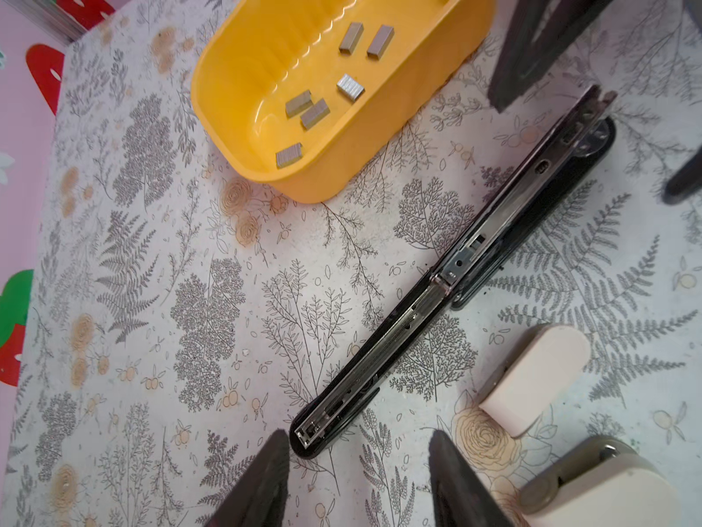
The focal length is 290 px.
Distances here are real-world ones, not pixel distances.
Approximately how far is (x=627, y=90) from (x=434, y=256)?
162mm

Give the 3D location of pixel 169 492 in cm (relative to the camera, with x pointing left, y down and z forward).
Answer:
(15.9, 18.7, 25.5)

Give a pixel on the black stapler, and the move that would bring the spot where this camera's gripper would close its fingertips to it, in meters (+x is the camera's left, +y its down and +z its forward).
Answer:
(476,246), offset (-0.077, -0.064, 0.091)

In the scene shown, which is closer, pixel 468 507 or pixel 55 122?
pixel 468 507

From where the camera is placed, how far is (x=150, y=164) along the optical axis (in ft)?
1.21

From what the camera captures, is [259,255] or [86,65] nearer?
[259,255]

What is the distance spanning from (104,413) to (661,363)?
1.511ft

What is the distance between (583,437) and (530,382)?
56mm

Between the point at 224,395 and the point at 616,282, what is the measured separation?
0.30 metres

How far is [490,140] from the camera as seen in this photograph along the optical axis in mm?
219

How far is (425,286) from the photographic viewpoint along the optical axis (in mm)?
189

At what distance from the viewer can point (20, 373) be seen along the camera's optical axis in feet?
1.31

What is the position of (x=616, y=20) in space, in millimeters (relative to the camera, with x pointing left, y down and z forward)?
(-186, -158, 206)

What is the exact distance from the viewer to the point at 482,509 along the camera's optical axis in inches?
2.35

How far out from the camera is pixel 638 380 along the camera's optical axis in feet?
0.52

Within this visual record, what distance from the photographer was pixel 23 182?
0.46 meters

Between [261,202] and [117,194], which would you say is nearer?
[261,202]

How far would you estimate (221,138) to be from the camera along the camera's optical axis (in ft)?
0.77
